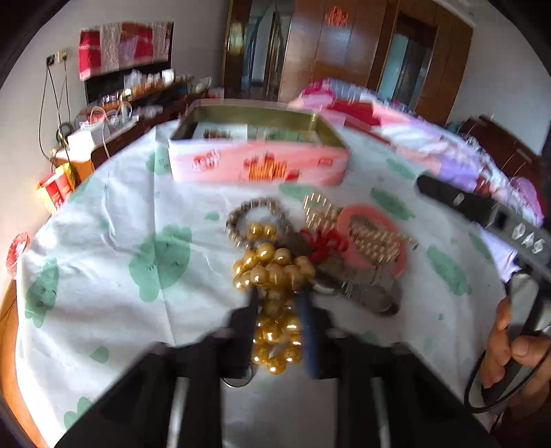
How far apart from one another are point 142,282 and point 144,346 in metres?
0.045

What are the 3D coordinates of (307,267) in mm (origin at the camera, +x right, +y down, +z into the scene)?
(17, 17, 122)

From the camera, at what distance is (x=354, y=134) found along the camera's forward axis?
358 mm

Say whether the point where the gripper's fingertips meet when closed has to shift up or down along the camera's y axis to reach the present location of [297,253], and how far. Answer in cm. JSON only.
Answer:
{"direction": "up", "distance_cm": 2.4}

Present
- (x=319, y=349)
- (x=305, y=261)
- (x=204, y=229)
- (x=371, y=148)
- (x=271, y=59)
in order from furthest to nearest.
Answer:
(x=271, y=59) > (x=371, y=148) > (x=204, y=229) > (x=305, y=261) > (x=319, y=349)

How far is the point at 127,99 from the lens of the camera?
0.765 meters

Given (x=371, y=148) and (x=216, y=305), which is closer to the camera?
(x=216, y=305)

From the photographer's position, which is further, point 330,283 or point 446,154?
point 446,154

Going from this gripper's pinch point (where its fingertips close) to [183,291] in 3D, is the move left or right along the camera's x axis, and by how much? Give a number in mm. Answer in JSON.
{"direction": "left", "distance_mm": 61}

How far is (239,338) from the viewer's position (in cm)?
7.7

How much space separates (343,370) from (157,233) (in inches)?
6.23

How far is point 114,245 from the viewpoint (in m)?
0.132

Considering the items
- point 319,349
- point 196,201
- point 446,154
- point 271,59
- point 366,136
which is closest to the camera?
point 319,349

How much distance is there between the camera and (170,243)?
0.148 metres

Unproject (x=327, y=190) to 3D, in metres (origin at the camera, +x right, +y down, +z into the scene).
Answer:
(0.056, -0.052, 0.227)

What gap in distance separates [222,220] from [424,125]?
1.015 m

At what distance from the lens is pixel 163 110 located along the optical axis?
3.570 feet

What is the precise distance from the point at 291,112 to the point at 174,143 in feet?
0.685

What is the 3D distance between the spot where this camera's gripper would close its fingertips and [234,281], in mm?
30

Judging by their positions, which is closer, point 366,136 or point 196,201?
point 196,201

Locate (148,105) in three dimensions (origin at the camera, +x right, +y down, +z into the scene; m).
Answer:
(-0.898, -0.925, 1.054)

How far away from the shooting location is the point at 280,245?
149mm

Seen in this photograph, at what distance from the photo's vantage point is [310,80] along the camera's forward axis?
228.8cm

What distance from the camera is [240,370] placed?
6.4 cm

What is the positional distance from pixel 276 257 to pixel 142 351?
10.2 centimetres

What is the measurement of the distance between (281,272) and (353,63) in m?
3.131

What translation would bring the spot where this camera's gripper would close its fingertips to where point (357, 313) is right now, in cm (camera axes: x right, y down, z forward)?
(5.6, 1.8, 0.2)
